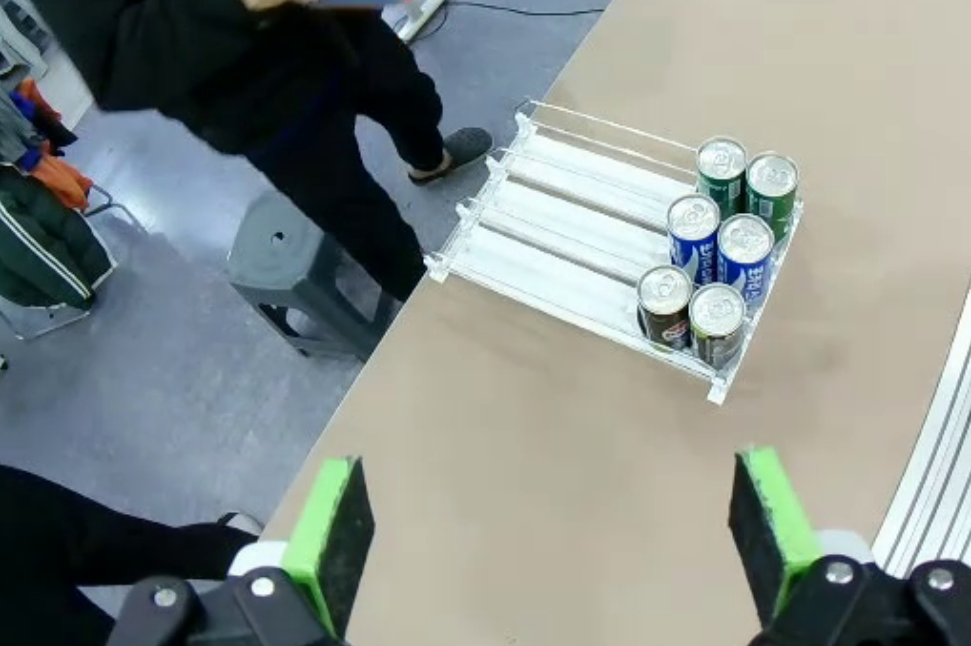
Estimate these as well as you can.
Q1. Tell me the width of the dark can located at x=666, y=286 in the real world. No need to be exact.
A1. 44 mm

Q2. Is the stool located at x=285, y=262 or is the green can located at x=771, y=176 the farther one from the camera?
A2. the stool

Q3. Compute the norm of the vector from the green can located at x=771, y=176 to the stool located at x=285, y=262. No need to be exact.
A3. 1178 mm

